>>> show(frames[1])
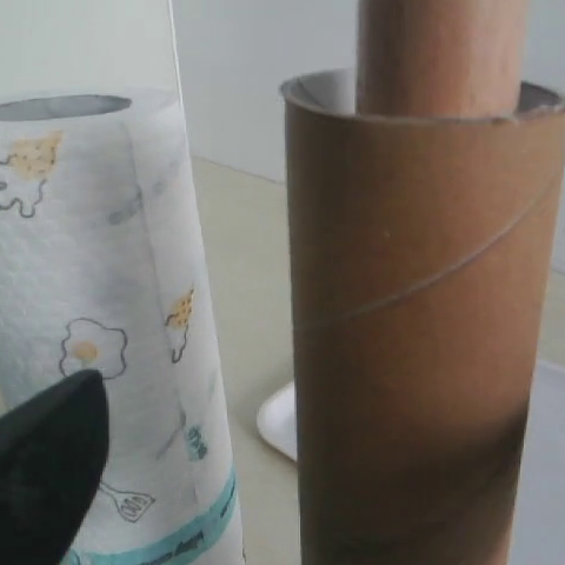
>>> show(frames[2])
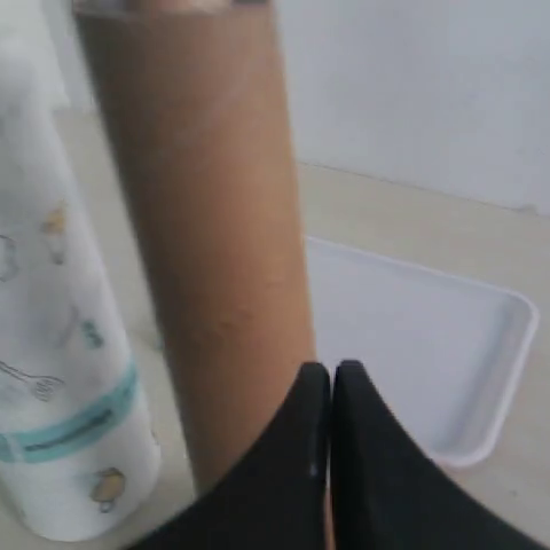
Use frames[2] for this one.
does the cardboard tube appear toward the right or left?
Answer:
left
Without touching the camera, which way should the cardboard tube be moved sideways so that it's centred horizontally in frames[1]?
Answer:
left
